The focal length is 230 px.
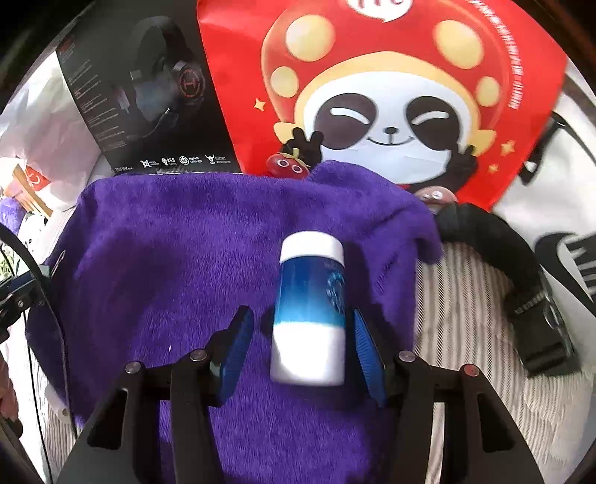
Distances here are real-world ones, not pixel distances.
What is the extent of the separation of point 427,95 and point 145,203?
0.232 meters

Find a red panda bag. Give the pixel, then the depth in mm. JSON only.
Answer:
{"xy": [391, 93], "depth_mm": 96}

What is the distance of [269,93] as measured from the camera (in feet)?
0.373

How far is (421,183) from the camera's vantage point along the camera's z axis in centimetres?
14.4

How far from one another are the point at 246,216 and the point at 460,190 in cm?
16.3

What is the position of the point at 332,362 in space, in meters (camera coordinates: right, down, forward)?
(0.013, 0.047, 0.089)

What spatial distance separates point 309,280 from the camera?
10.6cm

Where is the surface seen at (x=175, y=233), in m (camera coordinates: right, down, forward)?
(-0.103, -0.016, 0.165)

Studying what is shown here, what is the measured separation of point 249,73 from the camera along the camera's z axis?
0.104m

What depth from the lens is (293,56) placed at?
90 mm

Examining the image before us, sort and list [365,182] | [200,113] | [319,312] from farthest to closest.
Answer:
[200,113]
[365,182]
[319,312]

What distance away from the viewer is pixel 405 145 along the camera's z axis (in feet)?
0.400

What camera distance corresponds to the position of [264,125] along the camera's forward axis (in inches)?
5.28

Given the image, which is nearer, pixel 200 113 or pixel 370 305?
pixel 370 305

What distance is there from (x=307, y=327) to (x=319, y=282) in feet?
0.074

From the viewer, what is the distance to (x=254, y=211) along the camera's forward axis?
0.496 feet

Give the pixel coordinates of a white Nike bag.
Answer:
[559, 223]

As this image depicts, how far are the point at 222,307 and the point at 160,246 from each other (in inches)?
3.19

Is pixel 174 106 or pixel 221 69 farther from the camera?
pixel 174 106
